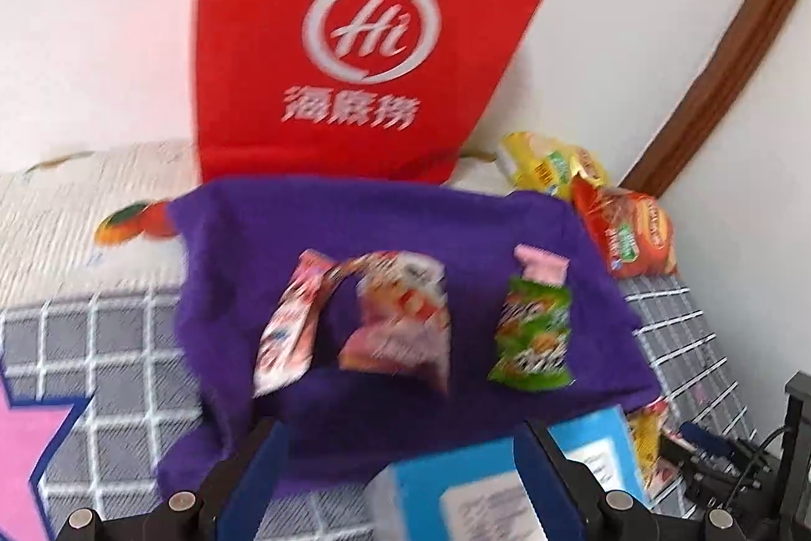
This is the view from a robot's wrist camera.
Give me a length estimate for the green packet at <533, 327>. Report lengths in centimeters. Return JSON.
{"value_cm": 7.5}
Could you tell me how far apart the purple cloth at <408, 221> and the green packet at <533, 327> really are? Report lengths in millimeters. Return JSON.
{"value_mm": 130}
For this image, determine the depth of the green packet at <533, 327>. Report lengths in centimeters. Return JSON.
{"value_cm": 24.5}
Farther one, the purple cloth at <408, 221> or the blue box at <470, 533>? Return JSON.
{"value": "purple cloth"}
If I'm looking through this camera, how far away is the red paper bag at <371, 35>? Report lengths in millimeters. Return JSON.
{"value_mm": 191}
